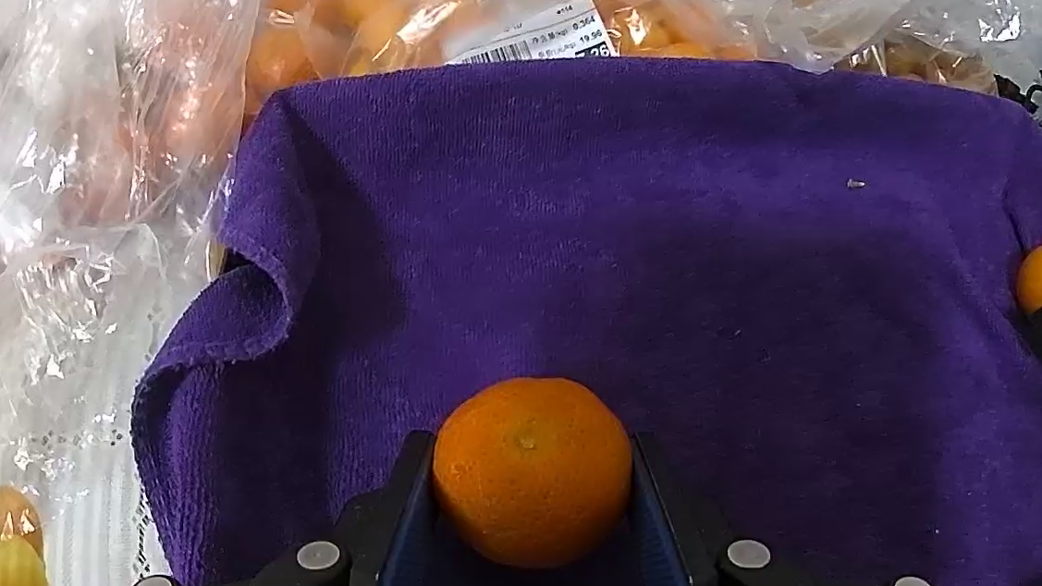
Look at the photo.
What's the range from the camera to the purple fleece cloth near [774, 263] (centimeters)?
Depth: 16.8 cm.

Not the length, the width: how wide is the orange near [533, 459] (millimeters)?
Best guess: 37 mm.

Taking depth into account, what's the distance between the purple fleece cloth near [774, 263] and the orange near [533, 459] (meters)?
About 0.109 m, straight-line.

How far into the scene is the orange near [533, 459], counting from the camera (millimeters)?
Looks like 100 mm.

